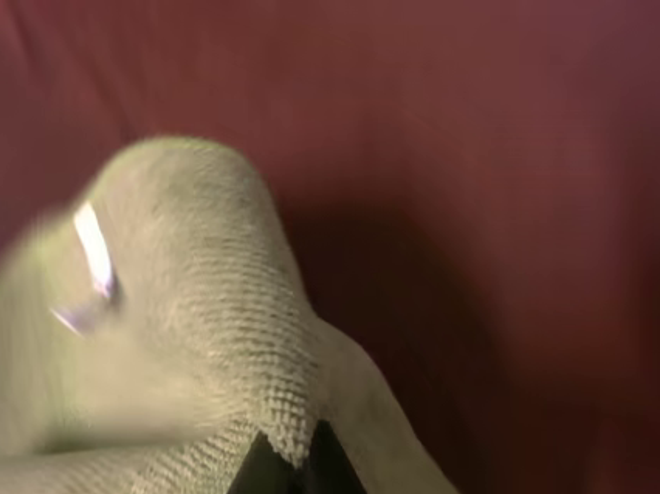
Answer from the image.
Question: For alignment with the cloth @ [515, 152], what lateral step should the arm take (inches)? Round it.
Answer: 3 in right.

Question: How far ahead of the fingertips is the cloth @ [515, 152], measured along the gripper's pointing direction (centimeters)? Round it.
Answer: 12 cm.

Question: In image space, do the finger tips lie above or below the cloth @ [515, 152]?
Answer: Below.

